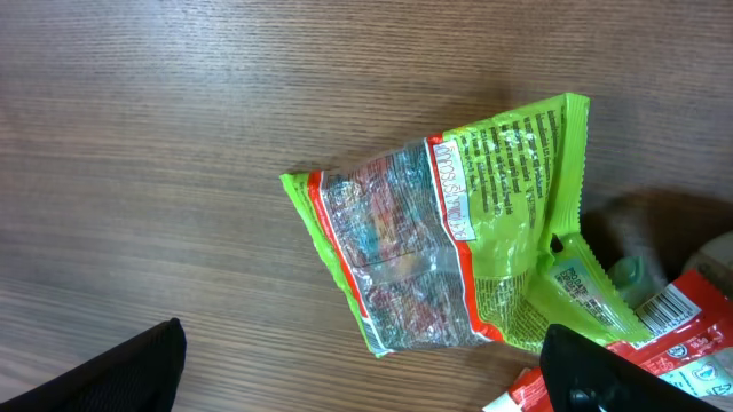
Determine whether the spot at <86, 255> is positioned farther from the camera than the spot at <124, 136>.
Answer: Yes
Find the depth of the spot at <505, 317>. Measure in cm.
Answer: About 19.3 centimetres
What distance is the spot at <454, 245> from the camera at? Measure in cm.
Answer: About 18.6 centimetres
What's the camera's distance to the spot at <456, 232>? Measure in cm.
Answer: About 18.2 centimetres
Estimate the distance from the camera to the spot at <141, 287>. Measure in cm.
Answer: About 29.8 centimetres
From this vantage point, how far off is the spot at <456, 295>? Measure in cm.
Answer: About 20.0 centimetres
